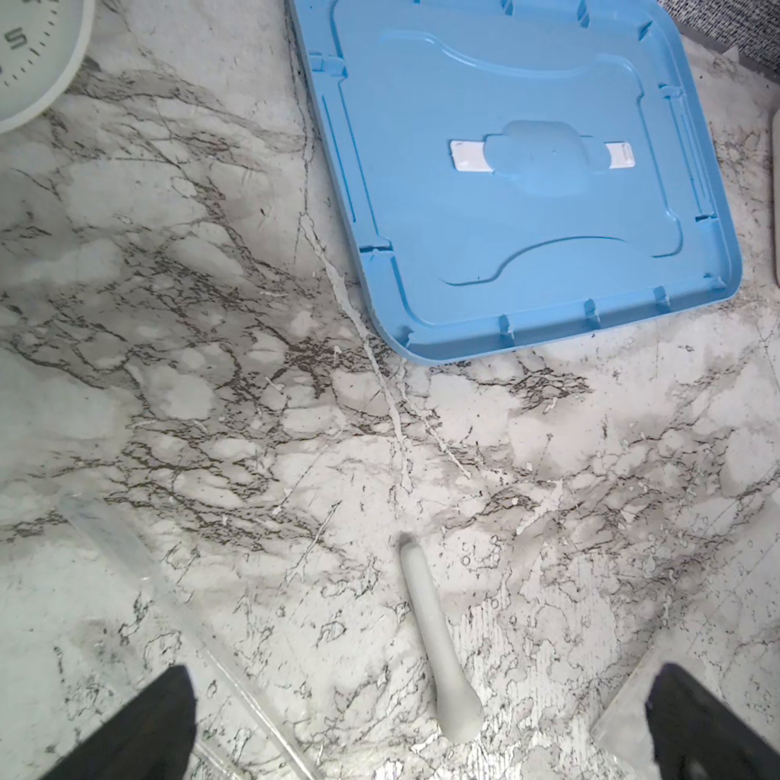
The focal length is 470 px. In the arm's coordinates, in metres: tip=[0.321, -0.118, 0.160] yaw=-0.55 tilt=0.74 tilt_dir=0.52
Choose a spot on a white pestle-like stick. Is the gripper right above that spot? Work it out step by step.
White pestle-like stick: at (457, 699)
Spot straight below the gripper: (289, 588)
Error right in the image ≈ 0.085 m
Error up in the image ≈ -0.054 m
Image right, in the arm's axes = (cos(yaw), sin(yaw)) = (cos(-0.55), sin(-0.55)) = (0.853, -0.523)
Image up, in the arm's axes = (-sin(yaw), cos(yaw)) = (0.523, 0.853)
Move = error right × image right + error up × image up = 0.085 × (0.853, -0.523) + (-0.054) × (0.523, 0.853) = (0.044, -0.091) m
New position = tip + move = (0.321, -0.118) + (0.044, -0.091) = (0.365, -0.209) m
Length of the move = √(0.044² + (-0.091)²) = 0.101 m
Lined up (within 0.02 m)? 0.101 ≥ 0.02, so no
